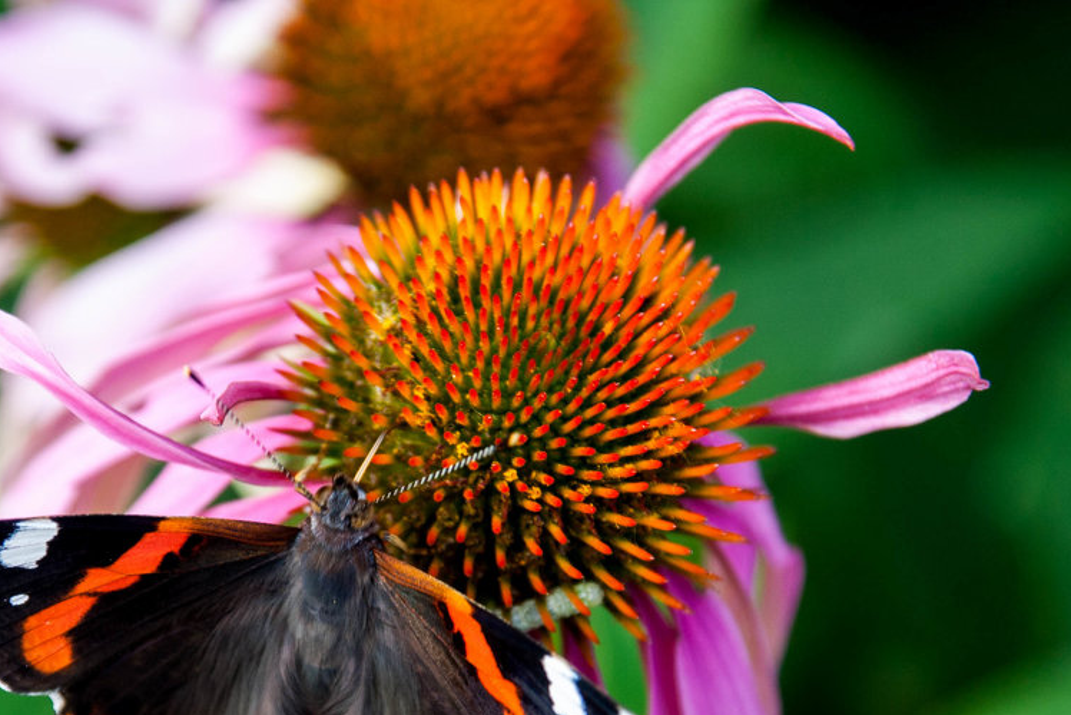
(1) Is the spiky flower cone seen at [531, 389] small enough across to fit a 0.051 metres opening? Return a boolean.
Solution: true
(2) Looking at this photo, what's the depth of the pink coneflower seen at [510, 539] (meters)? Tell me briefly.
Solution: Looks like 0.139 metres.
